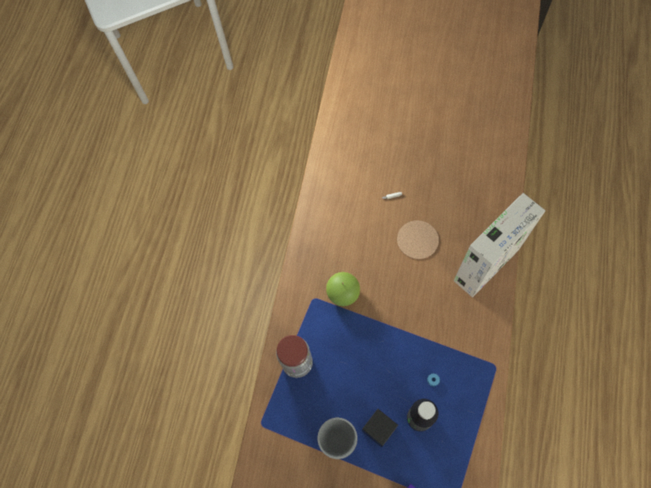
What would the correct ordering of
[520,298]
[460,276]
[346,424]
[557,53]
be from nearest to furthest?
[346,424], [460,276], [520,298], [557,53]

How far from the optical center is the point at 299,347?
1200 millimetres

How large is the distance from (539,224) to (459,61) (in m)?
0.917

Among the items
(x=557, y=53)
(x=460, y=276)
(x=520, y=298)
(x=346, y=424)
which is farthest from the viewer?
(x=557, y=53)

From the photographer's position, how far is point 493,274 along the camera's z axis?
4.400 feet

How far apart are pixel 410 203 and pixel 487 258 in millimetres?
326

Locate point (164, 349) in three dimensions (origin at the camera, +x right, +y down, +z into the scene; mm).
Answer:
(-563, 369, 2167)

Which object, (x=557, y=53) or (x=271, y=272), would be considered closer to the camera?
(x=271, y=272)

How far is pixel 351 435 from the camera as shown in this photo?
122.6 cm

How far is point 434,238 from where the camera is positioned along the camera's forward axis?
1.403 metres

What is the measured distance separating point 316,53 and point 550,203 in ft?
3.730

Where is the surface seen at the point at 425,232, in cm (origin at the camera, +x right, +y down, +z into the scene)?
(22.9, -2.7, 141.0)

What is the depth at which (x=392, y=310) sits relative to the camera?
1.349 meters

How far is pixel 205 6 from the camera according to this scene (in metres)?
2.736

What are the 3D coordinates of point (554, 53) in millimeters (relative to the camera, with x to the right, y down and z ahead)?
(950, -791, 2564)

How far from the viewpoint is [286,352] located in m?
1.198

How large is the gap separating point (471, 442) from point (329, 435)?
286 millimetres

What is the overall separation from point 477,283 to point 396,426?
0.333 meters

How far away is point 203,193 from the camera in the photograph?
238.8 centimetres

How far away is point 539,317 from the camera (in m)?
2.153

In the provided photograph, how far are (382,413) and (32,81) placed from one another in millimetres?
2203

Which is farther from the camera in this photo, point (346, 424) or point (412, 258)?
point (412, 258)
